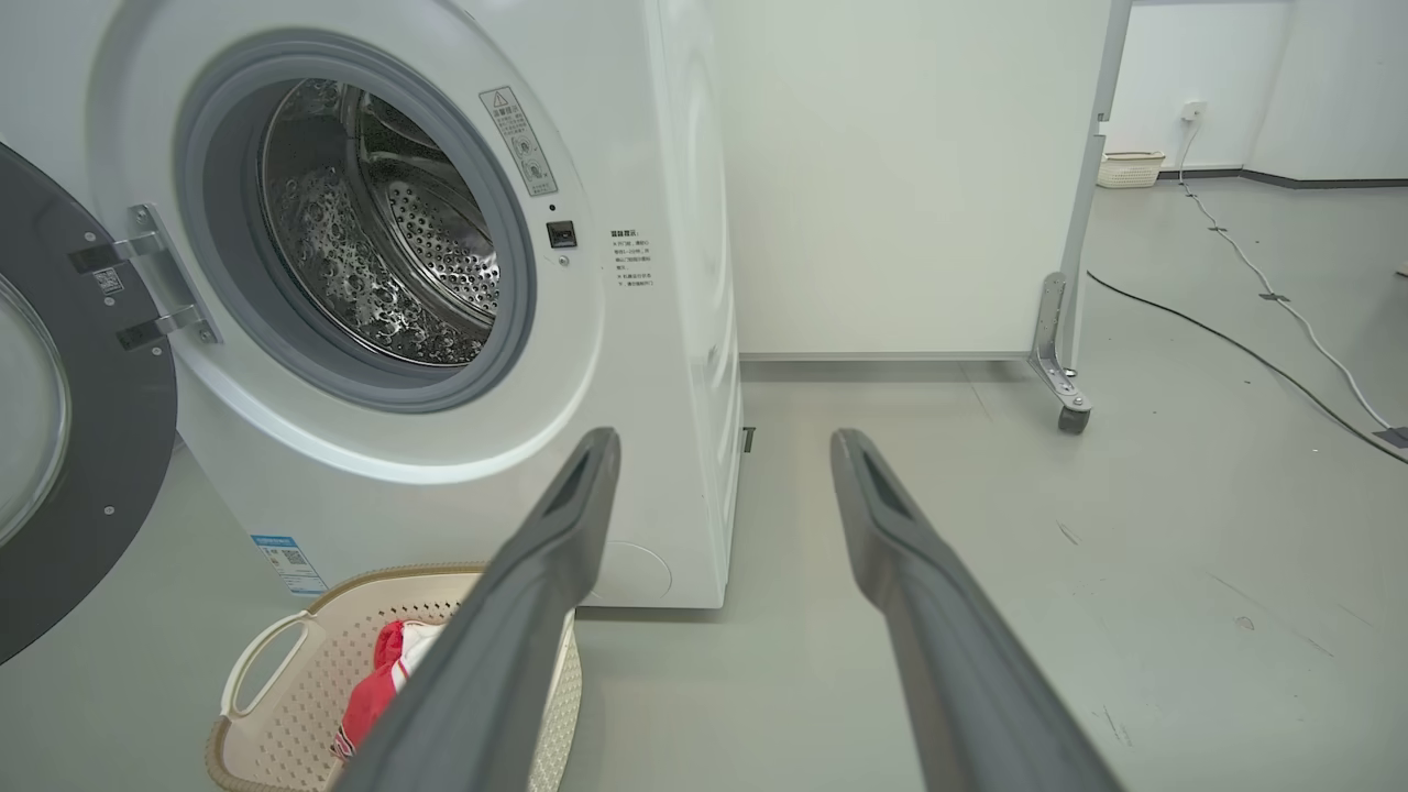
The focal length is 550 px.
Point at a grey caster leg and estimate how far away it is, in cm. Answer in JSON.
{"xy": [1043, 359], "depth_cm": 96.0}
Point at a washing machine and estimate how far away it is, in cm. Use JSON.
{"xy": [364, 221], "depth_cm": 74.2}
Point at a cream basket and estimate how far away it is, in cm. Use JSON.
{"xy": [271, 738], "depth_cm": 44.9}
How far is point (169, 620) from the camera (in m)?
0.716
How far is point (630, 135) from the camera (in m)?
0.364
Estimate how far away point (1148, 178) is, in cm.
229.9
